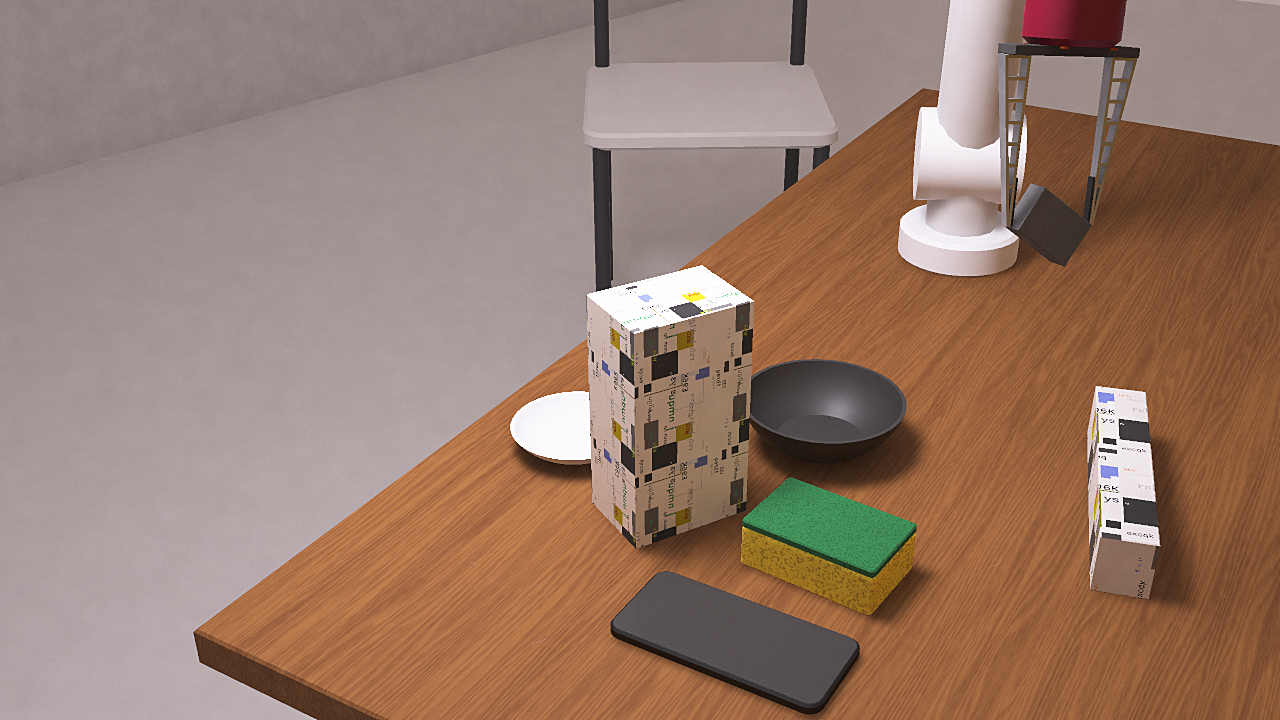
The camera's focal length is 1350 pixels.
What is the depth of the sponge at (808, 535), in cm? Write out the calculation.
Physical size: about 11.1 cm
Endpoints: (750, 512), (905, 574)
Apparent size = sqrt((905 - 750)^2 + (574 - 512)^2) = 167 px
Depth = focal length * physical size / apparent size = 1350 * 11.1 / 167 = 89.7 cm
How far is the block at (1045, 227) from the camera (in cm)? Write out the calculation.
Physical size: about 3.3 cm
Endpoints: (1031, 246), (1064, 203)
Apparent size = sqrt((1064 - 1031)^2 + (246 - 203)^2) = 54 px
Depth = focal length * physical size / apparent size = 1350 * 3.3 / 54 = 82.5 cm
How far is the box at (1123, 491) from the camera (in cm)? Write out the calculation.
Physical size: about 4.3 cm
Endpoints: (1088, 493), (1154, 491)
Apparent size = sqrt((1154 - 1088)^2 + (493 - 491)^2) = 66 px
Depth = focal length * physical size / apparent size = 1350 * 4.3 / 66 = 88.0 cm
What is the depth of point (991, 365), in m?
1.18
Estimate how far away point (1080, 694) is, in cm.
82.0
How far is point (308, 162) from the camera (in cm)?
347.1
